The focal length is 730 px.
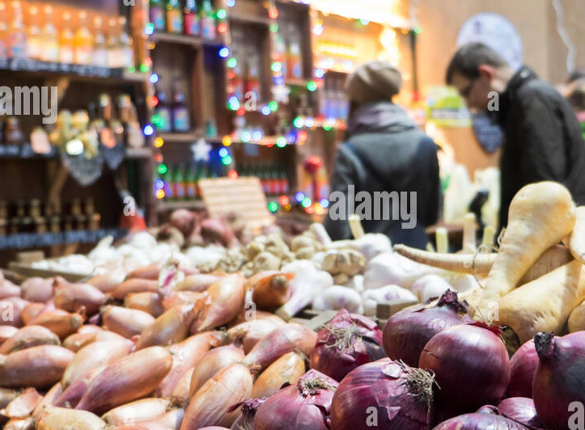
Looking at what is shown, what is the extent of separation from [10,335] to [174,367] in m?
0.71

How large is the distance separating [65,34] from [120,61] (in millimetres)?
375

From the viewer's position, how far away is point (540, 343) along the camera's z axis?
35.1 inches

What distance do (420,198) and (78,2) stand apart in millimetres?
3051

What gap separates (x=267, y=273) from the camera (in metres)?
1.86

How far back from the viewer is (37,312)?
2.21 metres

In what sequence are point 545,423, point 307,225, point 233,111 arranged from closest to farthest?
point 545,423 < point 307,225 < point 233,111

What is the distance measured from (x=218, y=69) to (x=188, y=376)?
464 cm

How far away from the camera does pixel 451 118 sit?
24.4 feet

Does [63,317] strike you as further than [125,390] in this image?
Yes

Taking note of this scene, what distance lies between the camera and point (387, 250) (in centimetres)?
207

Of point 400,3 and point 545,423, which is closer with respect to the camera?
point 545,423

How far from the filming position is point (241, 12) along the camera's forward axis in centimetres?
597

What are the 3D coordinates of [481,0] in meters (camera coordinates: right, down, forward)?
(2.01, -2.28, 7.66)

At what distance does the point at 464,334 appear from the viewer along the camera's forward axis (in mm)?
966

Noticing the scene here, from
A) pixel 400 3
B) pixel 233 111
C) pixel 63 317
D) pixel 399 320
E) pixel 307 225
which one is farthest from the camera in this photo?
pixel 400 3

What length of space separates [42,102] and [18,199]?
65 centimetres

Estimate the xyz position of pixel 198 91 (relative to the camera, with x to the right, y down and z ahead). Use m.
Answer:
(-0.69, -0.92, 5.60)

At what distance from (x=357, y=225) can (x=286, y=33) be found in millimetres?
4406

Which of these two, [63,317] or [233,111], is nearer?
[63,317]

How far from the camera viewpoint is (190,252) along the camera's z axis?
120 inches

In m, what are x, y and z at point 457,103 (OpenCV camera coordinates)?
(1.71, -1.16, 7.45)

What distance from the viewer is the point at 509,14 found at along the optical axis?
309 inches
